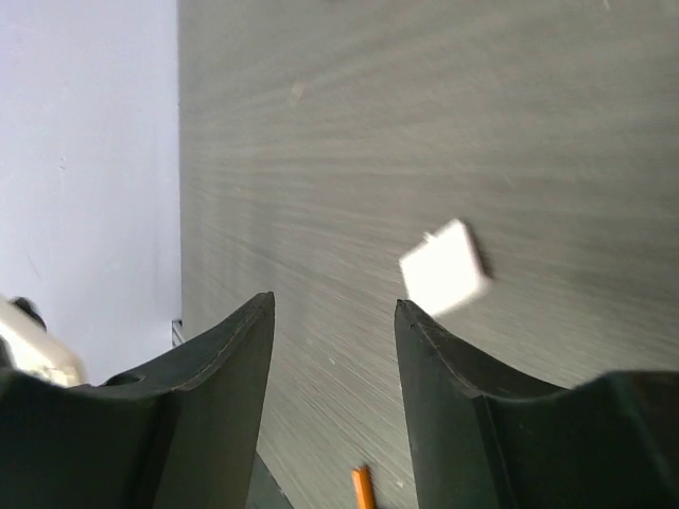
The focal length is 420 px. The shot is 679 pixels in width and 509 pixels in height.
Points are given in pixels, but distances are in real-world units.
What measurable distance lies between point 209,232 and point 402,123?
397 millimetres

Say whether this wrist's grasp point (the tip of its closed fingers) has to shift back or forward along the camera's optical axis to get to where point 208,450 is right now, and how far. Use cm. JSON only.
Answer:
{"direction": "back", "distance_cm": 7.3}

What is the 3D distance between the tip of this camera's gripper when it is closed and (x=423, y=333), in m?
0.051

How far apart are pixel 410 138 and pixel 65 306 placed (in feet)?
2.334

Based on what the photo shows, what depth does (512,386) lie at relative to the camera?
70 mm

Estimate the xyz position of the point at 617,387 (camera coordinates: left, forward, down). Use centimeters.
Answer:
(-2.4, 3.5, 1.1)

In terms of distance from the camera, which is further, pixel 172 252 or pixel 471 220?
pixel 172 252

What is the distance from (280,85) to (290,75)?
0.75 inches

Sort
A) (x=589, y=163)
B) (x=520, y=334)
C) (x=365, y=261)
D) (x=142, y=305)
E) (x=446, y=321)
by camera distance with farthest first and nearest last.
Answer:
(x=142, y=305)
(x=365, y=261)
(x=446, y=321)
(x=520, y=334)
(x=589, y=163)

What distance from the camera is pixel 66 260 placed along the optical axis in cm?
68.6

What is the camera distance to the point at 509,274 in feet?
0.590

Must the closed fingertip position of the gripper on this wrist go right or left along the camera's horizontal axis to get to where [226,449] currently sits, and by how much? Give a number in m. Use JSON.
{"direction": "left", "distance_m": 0.022}

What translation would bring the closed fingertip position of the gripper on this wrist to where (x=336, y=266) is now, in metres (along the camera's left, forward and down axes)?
(0.000, 0.148, -0.009)

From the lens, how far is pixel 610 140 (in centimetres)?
14.3

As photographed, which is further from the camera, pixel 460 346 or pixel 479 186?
pixel 479 186

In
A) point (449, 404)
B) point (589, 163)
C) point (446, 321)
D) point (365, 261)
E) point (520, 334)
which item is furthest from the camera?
point (365, 261)

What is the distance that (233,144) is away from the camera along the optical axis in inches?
18.14

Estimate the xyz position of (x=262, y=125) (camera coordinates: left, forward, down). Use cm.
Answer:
(7.5, 39.3, -12.2)

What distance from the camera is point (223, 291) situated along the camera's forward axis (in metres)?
0.524

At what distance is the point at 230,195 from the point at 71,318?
44.6cm

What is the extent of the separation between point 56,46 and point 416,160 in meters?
0.667

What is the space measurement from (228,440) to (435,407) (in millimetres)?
45

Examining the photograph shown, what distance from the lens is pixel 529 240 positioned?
17.1 centimetres

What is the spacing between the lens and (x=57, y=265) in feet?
2.236

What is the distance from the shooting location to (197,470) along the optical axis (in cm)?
7.1

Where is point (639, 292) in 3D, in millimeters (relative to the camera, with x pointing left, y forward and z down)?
(-100, 139, 13)

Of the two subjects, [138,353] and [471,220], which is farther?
[138,353]
